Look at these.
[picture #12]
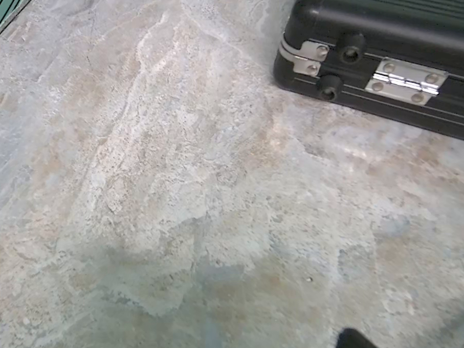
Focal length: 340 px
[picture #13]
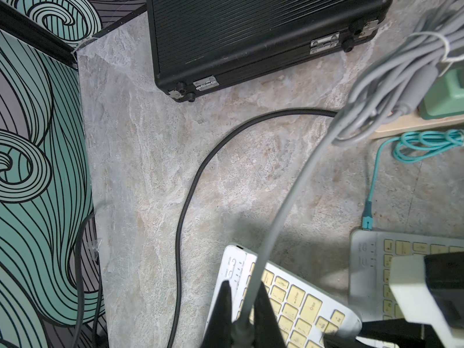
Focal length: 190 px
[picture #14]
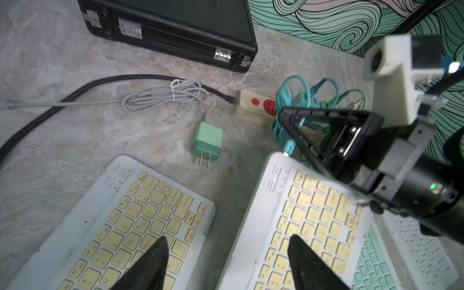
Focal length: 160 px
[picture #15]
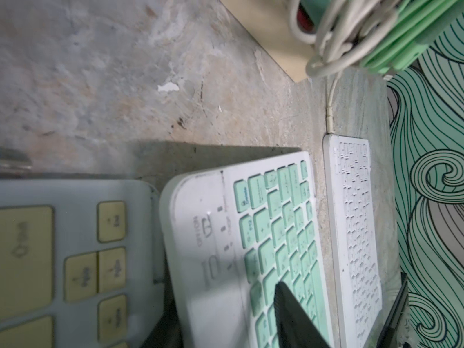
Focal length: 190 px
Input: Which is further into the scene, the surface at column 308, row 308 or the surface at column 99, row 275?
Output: It's the surface at column 308, row 308.
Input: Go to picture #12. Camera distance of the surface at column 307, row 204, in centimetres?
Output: I'd say 20.9 centimetres.
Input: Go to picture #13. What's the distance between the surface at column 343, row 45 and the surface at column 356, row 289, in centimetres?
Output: I'd say 29.0 centimetres.
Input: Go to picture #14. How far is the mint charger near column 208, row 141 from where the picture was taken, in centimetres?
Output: 24.2 centimetres.
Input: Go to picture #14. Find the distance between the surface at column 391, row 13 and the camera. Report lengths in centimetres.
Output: Its depth is about 57.7 centimetres.
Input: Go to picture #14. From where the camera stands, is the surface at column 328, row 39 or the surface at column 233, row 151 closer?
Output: The surface at column 233, row 151 is the nearer one.
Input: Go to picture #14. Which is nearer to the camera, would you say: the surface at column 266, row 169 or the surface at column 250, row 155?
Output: It's the surface at column 266, row 169.
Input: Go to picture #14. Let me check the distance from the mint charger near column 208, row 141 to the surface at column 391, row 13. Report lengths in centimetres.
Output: approx 82.2 centimetres
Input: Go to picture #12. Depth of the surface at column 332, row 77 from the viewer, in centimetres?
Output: Somewhere near 22.3 centimetres.
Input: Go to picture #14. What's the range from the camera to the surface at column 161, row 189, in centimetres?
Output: I'd estimate 22.1 centimetres.
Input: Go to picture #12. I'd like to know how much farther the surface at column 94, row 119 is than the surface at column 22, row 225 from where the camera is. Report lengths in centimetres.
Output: Roughly 4.4 centimetres farther from the camera.
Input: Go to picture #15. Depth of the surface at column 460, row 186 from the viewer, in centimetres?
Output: 42.1 centimetres, roughly.
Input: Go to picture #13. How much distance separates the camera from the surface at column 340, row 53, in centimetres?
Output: That's 26.7 centimetres.
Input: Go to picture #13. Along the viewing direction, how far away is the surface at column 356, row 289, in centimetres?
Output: About 23.3 centimetres from the camera.
